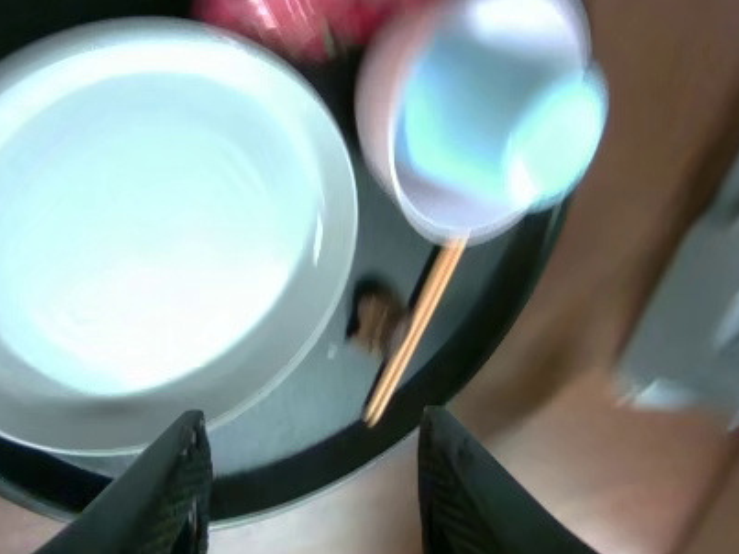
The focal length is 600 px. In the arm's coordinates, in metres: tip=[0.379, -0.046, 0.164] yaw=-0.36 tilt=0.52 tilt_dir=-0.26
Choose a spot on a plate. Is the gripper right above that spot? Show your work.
Plate: pixel (120, 230)
Going straight down, the gripper lands at: (102, 164)
Offset right in the picture ~ 0.004 m
Offset up in the picture ~ -0.028 m
Picture right, in the arm's axes = (cos(yaw), sin(yaw)) = (cos(-0.36), sin(-0.36)) = (0.936, -0.352)
Picture up, in the arm's axes = (-sin(yaw), cos(yaw)) = (0.352, 0.936)
Move = offset right * picture right + offset up * picture up = 0.004 * (0.936, -0.352) + (-0.028) * (0.352, 0.936) = (-0.006, -0.028) m
New position = tip + move = (0.379, -0.046) + (-0.006, -0.028) = (0.373, -0.074) m
Distance to move = sqrt((-0.006)**2 + (-0.028)**2) = 0.029 m
Lined up (within 0.02 m)? 0.029 >= 0.02, so no
